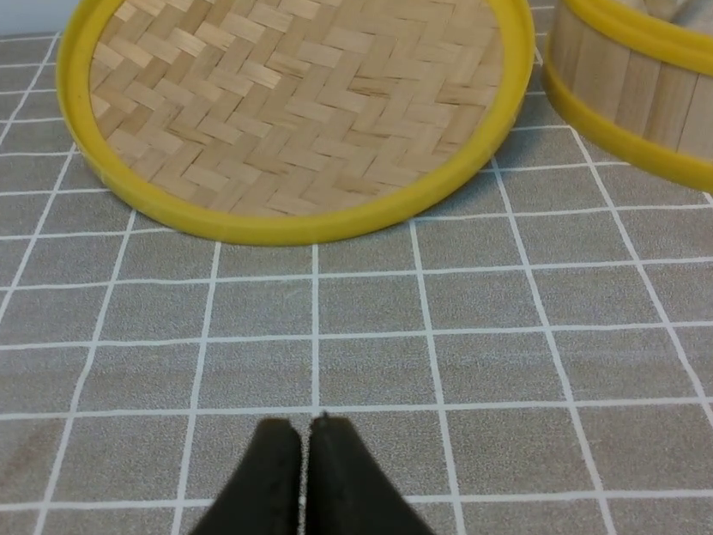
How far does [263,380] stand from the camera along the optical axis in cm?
30.7

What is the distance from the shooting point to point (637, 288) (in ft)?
1.138

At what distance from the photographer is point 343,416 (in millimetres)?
293

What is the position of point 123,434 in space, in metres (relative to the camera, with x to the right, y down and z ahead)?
(-0.088, 0.064, 0.287)

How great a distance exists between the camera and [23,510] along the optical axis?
0.262 metres

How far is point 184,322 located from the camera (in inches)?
13.12

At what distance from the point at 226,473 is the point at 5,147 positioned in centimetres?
28.2

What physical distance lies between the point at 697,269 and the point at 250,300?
197 mm

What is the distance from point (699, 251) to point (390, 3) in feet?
0.722

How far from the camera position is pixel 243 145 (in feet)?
1.369

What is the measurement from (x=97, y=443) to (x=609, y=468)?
18.4 cm

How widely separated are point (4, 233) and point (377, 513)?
1.161 ft

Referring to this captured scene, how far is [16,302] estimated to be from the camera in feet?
1.133

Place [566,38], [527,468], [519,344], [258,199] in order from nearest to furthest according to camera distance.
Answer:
[527,468] < [519,344] < [258,199] < [566,38]

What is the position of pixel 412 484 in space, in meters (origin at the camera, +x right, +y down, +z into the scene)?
(0.019, 0.075, 0.270)

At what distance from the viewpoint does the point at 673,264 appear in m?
0.359

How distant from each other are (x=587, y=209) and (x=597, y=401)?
12.2 centimetres

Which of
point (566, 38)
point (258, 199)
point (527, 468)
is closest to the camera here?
point (527, 468)

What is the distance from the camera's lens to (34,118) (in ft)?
1.561

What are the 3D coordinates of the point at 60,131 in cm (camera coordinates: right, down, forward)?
(-18.1, -8.3, 46.2)

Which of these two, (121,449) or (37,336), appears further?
(37,336)

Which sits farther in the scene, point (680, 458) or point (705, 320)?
point (705, 320)
